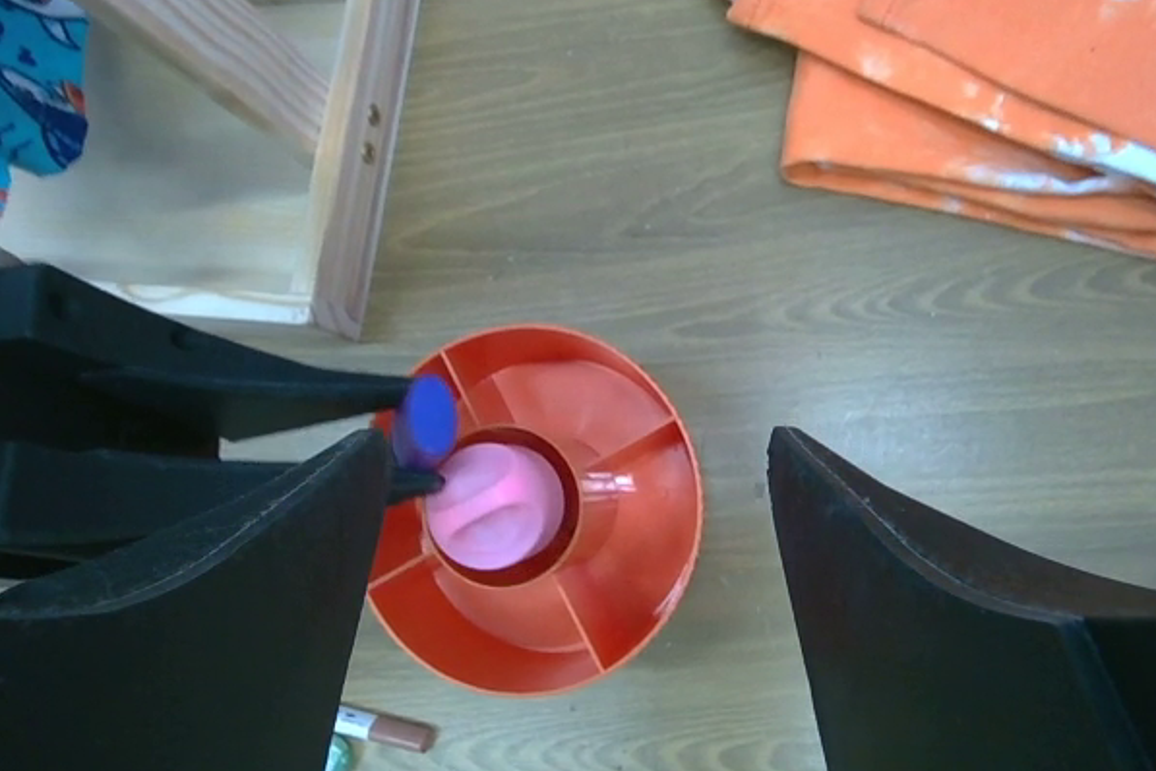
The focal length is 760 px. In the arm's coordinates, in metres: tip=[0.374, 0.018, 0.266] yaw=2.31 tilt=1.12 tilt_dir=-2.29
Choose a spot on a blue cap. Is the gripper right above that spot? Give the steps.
Blue cap: pixel (426, 421)
Spot straight below the gripper: (693, 492)
Gap right in the image ≈ -0.066 m
Gap up in the image ≈ 0.017 m
Image right, in the arm's axes = (cos(yaw), sin(yaw)) = (cos(2.31), sin(2.31)) = (-0.674, 0.739)
Image up, in the arm's axes = (-sin(yaw), cos(yaw)) = (-0.739, -0.674)
Move = gap right × image right + gap up × image up = -0.066 × (-0.674, 0.739) + 0.017 × (-0.739, -0.674) = (0.032, -0.060) m
Goal = tip + move = (0.374, 0.018) + (0.032, -0.060) = (0.406, -0.042) m
Distance to move = √(0.032² + (-0.060)²) = 0.068 m
Lined up (within 0.02 m)? 0.068 ≥ 0.02, so no
